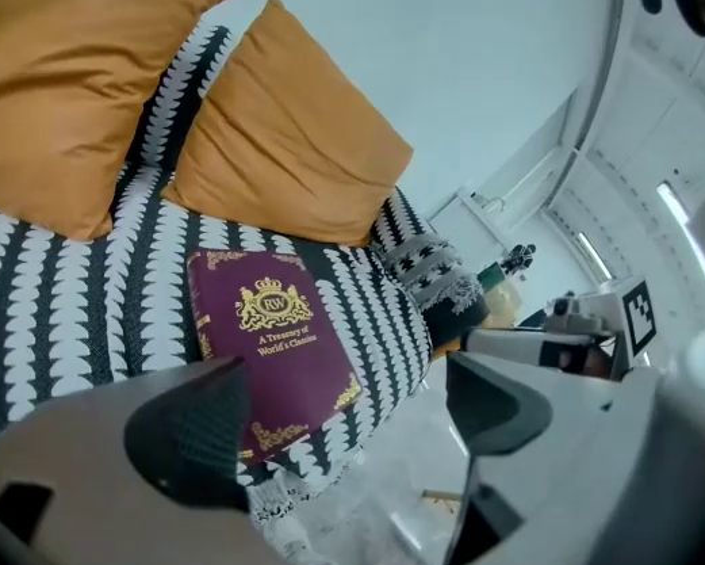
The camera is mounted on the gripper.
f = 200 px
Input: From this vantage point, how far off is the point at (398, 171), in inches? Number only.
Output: 20.6
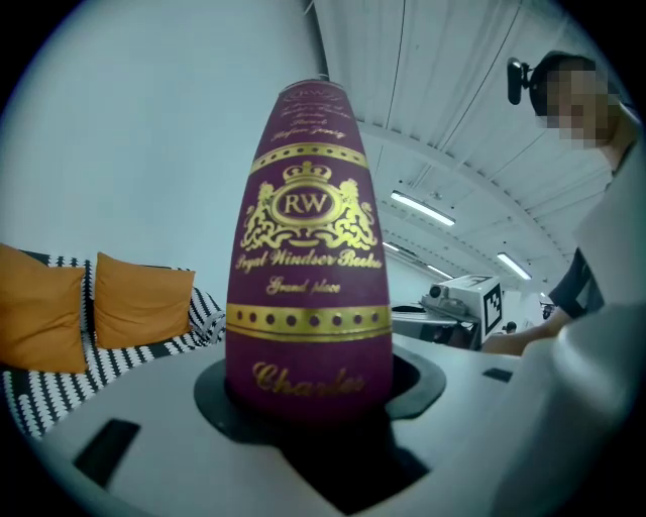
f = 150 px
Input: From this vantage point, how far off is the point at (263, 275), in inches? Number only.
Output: 2.4
